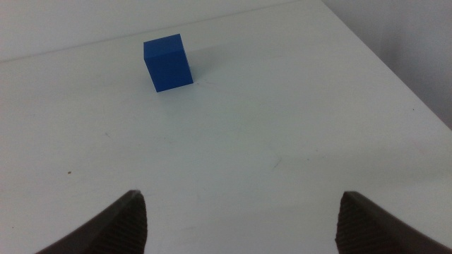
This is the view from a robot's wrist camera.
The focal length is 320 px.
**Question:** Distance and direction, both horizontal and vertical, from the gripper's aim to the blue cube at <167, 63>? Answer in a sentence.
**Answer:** The alignment correction needed for the blue cube at <167, 63> in the gripper's frame is 3.2 inches left and 0.4 inches up.

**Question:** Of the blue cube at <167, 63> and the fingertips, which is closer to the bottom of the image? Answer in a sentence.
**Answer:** The fingertips are closer to the bottom edge than the blue cube at <167, 63>.

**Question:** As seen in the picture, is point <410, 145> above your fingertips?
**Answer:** Yes.

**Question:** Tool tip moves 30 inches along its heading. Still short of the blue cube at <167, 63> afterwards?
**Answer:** No

